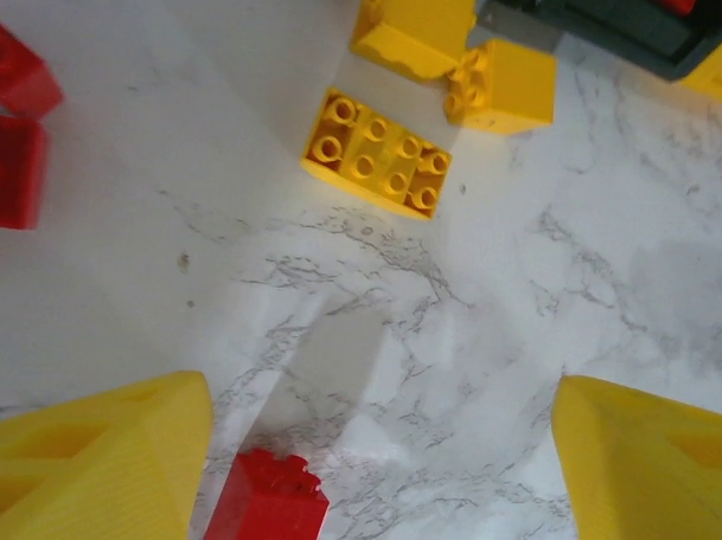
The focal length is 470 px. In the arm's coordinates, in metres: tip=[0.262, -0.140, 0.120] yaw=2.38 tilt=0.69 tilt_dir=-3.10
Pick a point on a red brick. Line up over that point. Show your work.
Red brick: pixel (270, 499)
Spot straight below the gripper: (251, 316)
Error right in the image ≈ -0.001 m
Error up in the image ≈ -0.061 m
Image right, in the arm's axes = (cos(yaw), sin(yaw)) = (cos(2.38), sin(2.38)) = (-0.724, 0.690)
Image up, in the arm's axes = (-sin(yaw), cos(yaw)) = (-0.690, -0.724)
Move = error right × image right + error up × image up = -0.001 × (-0.724, 0.690) + (-0.061) × (-0.690, -0.724) = (0.043, 0.043) m
Target = tip + move = (0.262, -0.140) + (0.043, 0.043) = (0.305, -0.097) m
Distance to move = √(0.043² + 0.043²) = 0.061 m
Lined up already (within 0.02 m)? 0.061 ≥ 0.02, so no
